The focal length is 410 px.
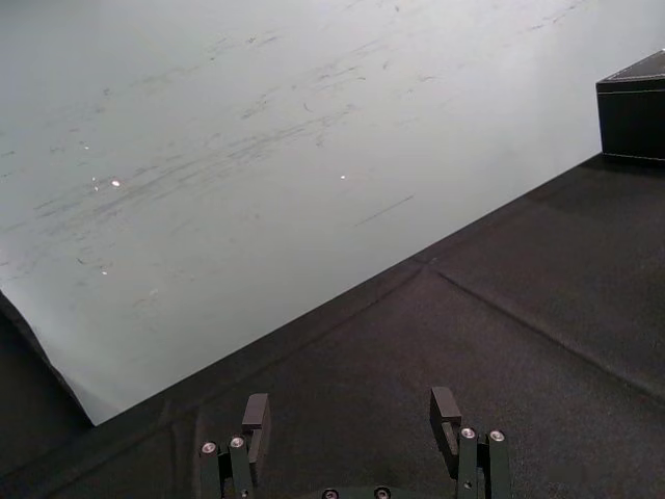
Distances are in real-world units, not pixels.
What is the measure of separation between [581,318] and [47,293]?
0.71 meters

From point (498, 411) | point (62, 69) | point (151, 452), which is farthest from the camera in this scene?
point (62, 69)

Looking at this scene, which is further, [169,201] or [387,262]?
[387,262]

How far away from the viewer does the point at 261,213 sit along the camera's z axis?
0.66 meters

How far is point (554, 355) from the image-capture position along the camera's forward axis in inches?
13.24

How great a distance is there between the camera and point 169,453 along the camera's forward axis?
441 millimetres

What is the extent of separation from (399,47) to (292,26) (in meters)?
0.17

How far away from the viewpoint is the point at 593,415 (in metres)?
0.27

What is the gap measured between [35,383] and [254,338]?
33.2 centimetres

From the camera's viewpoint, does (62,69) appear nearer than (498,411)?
No

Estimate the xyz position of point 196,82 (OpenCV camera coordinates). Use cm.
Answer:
(-20.1, -24.1, 59.1)

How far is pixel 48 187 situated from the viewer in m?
0.59

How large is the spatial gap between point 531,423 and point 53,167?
2.178 ft

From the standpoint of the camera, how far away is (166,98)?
1.931 feet

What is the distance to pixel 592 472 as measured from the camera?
236 mm

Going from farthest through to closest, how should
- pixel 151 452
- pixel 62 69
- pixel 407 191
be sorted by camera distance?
pixel 407 191, pixel 62 69, pixel 151 452

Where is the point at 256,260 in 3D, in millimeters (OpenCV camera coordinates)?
(-131, 18, 678)

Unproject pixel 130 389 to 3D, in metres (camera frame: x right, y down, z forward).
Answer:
(-0.345, 0.235, 0.687)

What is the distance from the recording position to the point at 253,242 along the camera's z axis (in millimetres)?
669

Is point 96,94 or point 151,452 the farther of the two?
point 96,94

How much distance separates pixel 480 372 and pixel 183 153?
0.50 m

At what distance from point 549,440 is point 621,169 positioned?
451 mm

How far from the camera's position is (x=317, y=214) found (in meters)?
0.68
